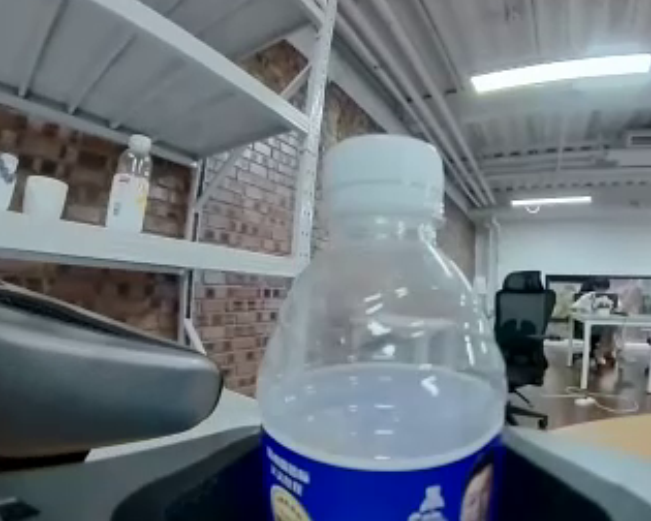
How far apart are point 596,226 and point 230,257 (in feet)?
15.048

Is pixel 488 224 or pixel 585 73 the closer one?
pixel 585 73

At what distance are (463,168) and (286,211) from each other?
2.416 metres

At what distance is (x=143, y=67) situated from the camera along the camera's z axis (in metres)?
0.607

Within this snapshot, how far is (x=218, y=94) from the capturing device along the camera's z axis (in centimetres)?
70.0

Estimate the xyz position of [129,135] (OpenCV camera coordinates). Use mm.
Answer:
(-645, -399, 931)

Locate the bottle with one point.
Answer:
(381, 449)

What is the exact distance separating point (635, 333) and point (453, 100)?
10.825 ft

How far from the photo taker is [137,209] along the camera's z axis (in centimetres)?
51.9

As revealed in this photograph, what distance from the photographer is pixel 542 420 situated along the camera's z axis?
154.7 cm

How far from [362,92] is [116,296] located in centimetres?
197.3

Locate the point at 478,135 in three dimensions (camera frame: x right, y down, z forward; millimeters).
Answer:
(1676, -1447, 3104)

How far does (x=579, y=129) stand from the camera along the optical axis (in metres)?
2.454

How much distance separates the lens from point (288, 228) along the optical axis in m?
1.605

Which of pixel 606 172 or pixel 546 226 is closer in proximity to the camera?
pixel 606 172

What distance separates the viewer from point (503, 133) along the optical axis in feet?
9.641

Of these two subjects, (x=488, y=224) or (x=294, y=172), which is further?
(x=488, y=224)

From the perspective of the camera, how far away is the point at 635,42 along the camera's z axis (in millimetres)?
1273
